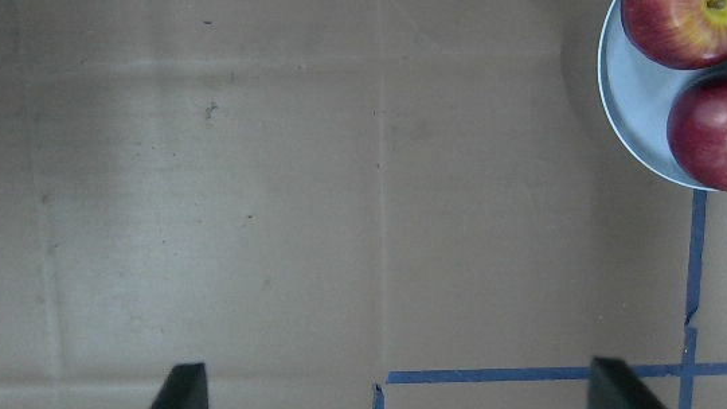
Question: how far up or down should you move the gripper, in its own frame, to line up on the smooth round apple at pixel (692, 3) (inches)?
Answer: Up: 4.8 inches

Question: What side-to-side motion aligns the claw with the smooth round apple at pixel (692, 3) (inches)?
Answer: Right: 7.4 inches

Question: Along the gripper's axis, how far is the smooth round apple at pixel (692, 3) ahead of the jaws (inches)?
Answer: 8.6 inches

